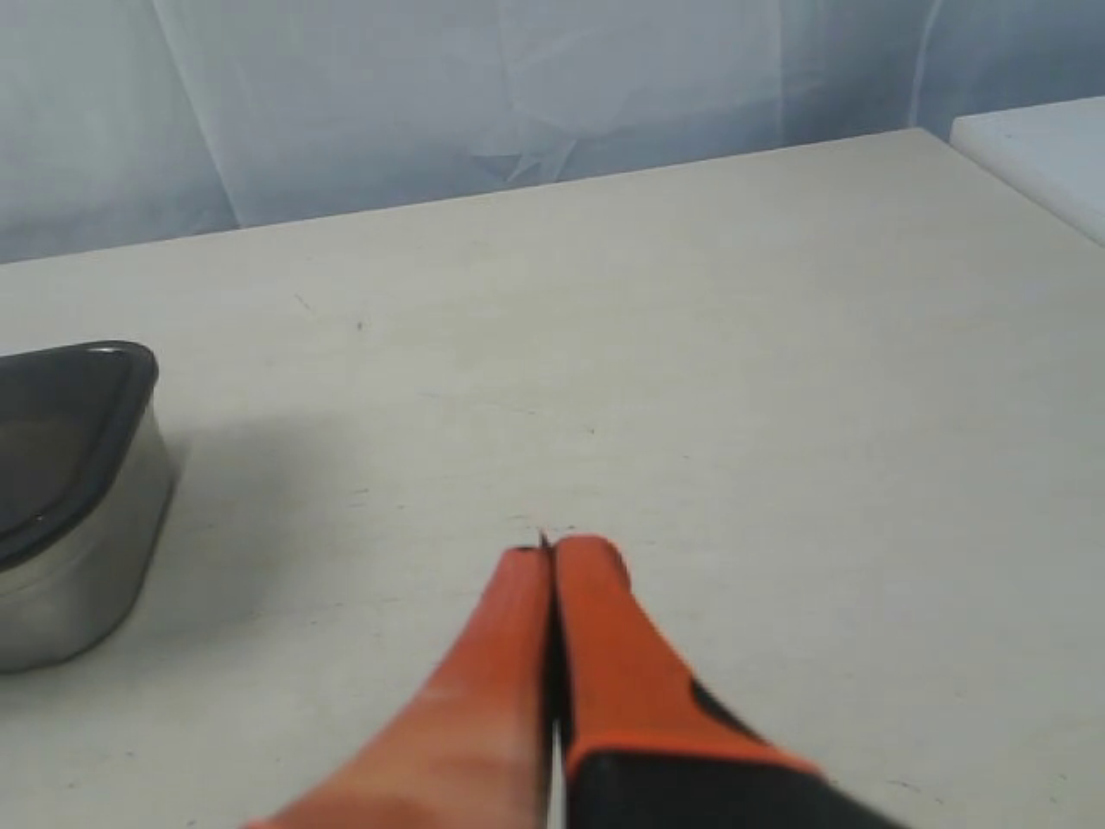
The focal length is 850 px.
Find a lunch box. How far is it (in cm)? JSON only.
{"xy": [71, 551], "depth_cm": 30.8}
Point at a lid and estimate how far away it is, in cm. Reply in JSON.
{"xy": [61, 434], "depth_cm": 33.9}
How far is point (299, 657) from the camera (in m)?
0.33
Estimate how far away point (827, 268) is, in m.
0.52
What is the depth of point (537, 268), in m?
0.56
